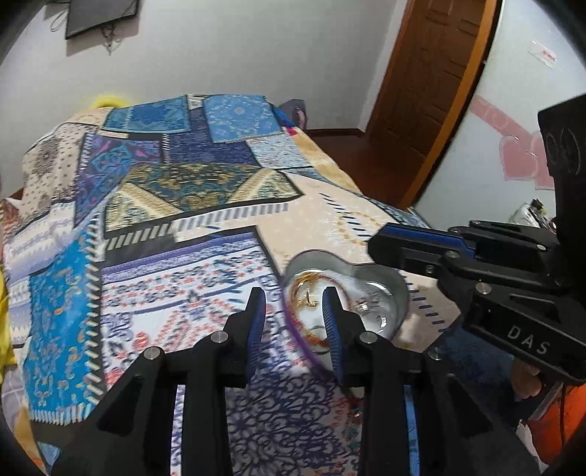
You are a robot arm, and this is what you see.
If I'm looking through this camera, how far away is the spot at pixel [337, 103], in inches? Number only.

64.7

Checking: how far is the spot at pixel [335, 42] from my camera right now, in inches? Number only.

45.5

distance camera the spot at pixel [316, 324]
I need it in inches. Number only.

5.9

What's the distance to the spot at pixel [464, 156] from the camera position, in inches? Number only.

31.8

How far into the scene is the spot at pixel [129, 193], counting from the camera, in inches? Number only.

8.3

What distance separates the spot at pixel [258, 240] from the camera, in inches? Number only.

8.9

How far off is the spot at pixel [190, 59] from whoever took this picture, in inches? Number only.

33.4

